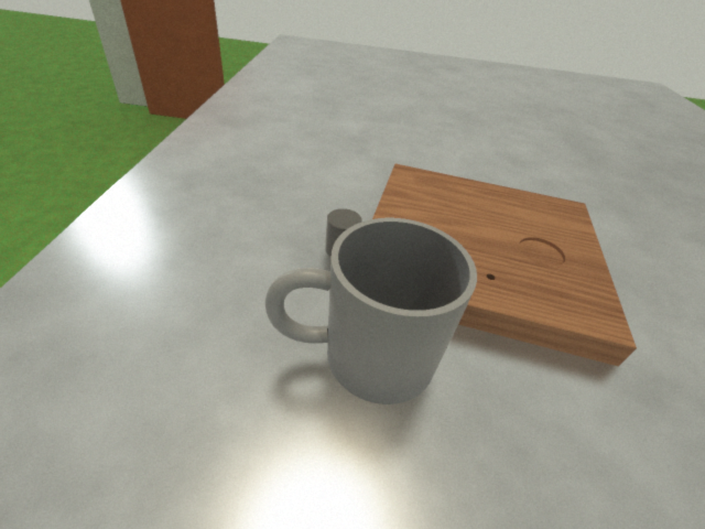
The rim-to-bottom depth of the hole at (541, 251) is 0.3 centimeters.
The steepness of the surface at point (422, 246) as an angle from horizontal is 89 degrees.
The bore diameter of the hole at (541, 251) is 3.5 centimeters.
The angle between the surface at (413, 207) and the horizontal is 0 degrees.
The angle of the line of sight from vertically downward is 48 degrees.
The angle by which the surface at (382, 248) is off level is 89 degrees.
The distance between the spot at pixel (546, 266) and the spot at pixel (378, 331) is 17.8 centimeters.
